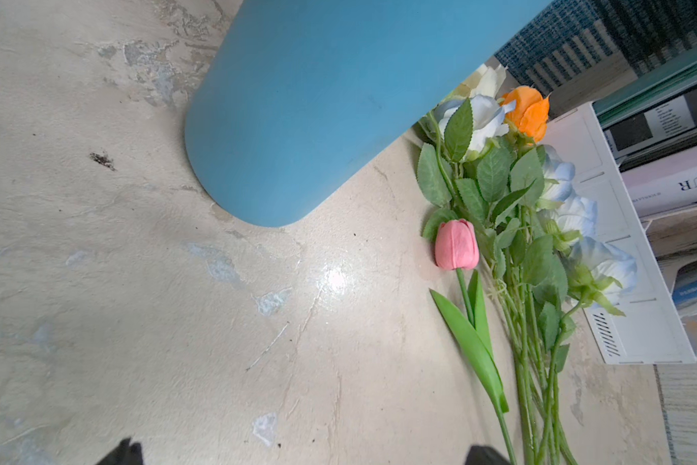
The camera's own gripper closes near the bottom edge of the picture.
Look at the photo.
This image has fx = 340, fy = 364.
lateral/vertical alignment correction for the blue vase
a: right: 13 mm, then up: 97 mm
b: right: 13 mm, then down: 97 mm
a: right: 13 mm, then up: 97 mm
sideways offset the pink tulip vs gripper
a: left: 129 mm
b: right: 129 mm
b: right: 129 mm
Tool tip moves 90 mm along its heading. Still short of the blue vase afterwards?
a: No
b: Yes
a: No
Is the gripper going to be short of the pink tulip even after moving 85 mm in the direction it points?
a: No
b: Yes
b: Yes
